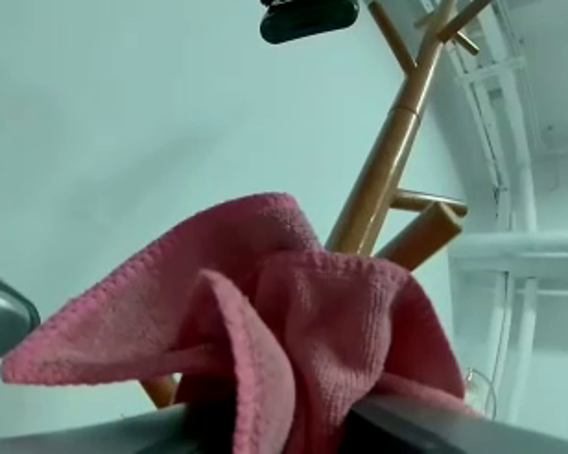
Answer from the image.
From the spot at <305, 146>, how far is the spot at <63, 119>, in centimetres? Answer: 65.7
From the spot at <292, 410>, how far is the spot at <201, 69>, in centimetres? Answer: 76.9
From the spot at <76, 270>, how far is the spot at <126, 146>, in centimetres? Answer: 26.7
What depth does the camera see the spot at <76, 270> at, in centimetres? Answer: 46.3
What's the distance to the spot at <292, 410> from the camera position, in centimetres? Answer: 7.9
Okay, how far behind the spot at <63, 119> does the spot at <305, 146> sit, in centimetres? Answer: 42.8
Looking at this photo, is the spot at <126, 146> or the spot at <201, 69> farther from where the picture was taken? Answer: spot at <201, 69>
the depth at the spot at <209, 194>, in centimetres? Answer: 66.0
